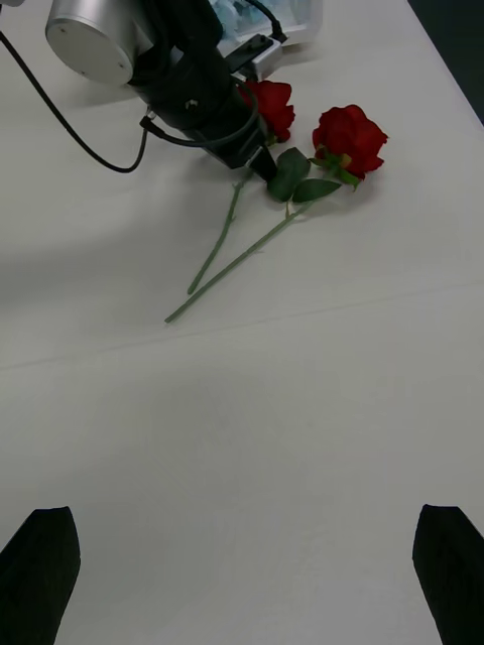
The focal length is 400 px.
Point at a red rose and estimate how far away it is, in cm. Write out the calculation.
Pixel: (360, 142)
Endpoints: (320, 122), (378, 152)
Apparent size = √((378 - 320)² + (152 - 122)²) = 65 px
True size ≈ 7.9 cm
Distance = focal length × true size / apparent size = 400 × 7.9 / 65 = 48.6 cm
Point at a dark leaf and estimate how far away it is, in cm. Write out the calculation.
Pixel: (291, 166)
Endpoints: (277, 167), (298, 182)
Apparent size = √((298 - 277)² + (182 - 167)²) = 26 px
True size ≈ 3.4 cm
Distance = focal length × true size / apparent size = 400 × 3.4 / 26 = 52.3 cm
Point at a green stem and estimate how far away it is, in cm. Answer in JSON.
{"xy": [282, 225], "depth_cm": 48.1}
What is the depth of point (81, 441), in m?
0.398
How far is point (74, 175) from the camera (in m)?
0.561
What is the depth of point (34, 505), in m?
0.378
